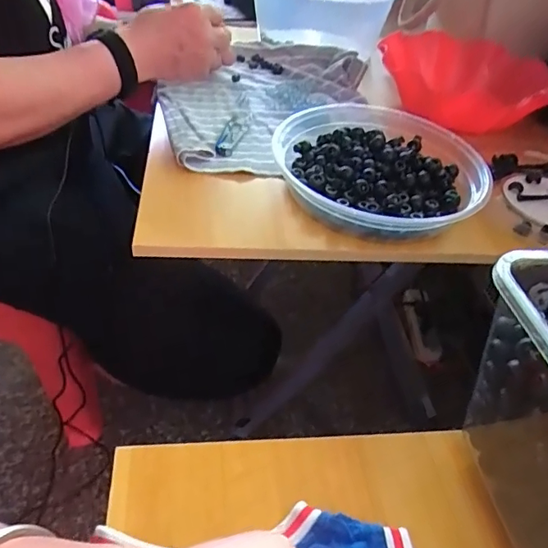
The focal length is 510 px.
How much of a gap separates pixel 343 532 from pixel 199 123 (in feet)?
1.522

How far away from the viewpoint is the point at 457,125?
69.5 centimetres

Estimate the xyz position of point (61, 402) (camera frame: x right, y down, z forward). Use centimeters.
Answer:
(-27.1, 16.3, 64.8)

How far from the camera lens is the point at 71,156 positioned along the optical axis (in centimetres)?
72.4

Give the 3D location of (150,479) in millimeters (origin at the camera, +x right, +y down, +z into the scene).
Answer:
(-77, 129, 320)

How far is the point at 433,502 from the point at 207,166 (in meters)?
0.365

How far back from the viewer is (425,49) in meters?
0.892

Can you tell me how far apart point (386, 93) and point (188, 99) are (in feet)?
1.403

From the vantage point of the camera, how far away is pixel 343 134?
1.876 ft

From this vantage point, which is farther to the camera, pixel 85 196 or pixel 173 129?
pixel 85 196

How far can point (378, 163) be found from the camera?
536mm

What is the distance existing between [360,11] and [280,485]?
958mm

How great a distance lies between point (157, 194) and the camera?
48.5 cm

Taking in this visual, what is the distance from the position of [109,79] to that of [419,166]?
1.147ft

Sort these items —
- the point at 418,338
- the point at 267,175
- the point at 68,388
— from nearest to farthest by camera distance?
the point at 267,175, the point at 68,388, the point at 418,338

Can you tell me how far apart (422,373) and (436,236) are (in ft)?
2.196

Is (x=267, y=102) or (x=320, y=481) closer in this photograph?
(x=320, y=481)

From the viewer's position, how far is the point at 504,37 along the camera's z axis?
0.914 m

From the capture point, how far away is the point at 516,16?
2.983 feet

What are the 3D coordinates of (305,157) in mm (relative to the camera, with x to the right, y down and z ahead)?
(34, -124, 545)

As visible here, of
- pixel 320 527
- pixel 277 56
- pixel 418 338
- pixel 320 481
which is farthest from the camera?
pixel 418 338

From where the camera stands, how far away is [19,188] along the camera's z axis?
1.842 feet
